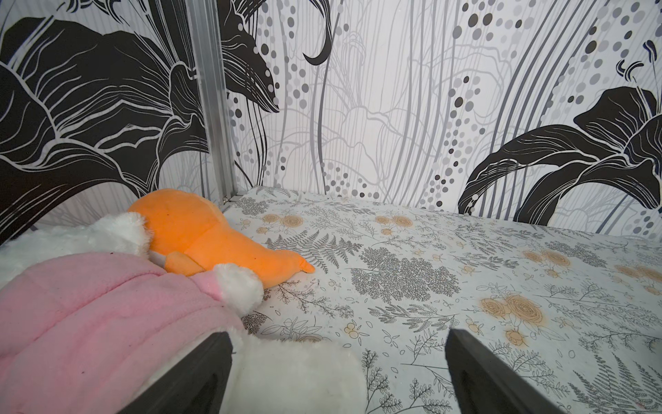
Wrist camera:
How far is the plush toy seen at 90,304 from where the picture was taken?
approx. 0.135 meters
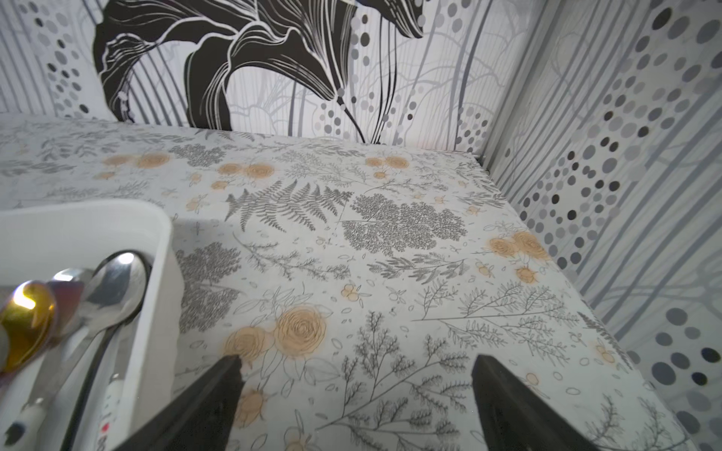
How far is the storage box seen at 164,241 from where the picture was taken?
approx. 0.163 meters
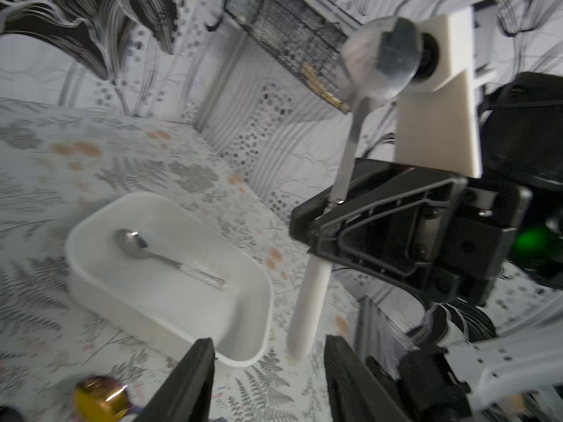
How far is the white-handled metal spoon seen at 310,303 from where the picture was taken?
approx. 0.125 meters
